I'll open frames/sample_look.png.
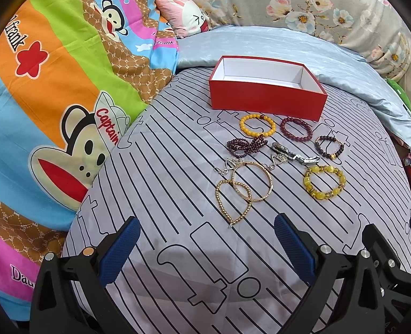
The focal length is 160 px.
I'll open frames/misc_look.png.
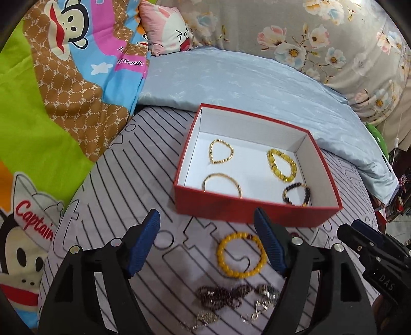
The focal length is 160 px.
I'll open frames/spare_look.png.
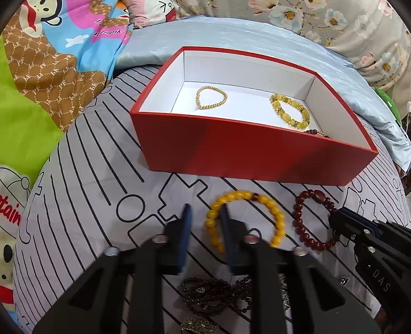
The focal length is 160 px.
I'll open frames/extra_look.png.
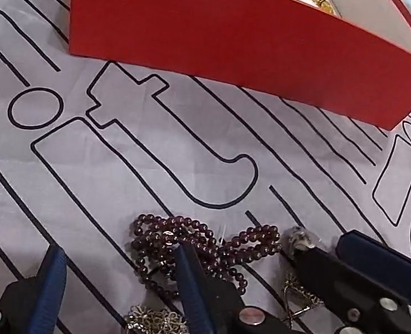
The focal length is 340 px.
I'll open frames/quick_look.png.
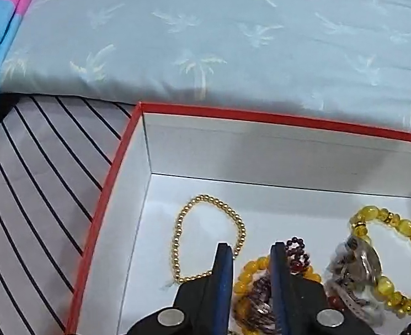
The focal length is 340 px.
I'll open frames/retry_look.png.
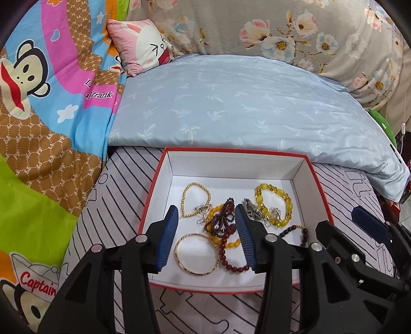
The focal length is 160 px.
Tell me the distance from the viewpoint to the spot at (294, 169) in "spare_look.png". 5.0 in
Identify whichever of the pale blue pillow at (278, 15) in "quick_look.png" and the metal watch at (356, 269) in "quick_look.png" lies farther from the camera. The pale blue pillow
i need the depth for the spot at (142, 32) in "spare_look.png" 15.9 in
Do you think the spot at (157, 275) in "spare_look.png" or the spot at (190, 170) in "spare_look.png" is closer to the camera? The spot at (157, 275) in "spare_look.png"
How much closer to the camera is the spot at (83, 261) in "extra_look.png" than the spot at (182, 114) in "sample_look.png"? 7.9 in
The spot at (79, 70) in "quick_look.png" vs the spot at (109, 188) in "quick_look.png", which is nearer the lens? The spot at (109, 188) in "quick_look.png"
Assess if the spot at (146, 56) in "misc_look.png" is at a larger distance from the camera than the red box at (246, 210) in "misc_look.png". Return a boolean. True
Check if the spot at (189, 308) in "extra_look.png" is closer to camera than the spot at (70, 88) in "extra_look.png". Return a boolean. True
